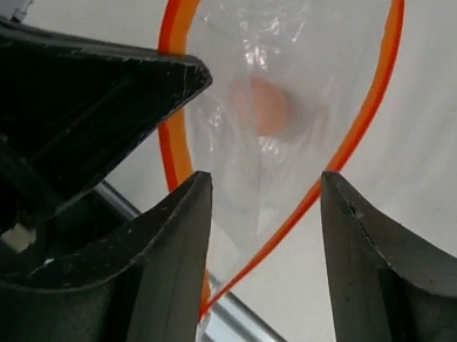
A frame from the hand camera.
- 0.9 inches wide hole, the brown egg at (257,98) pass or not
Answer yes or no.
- No
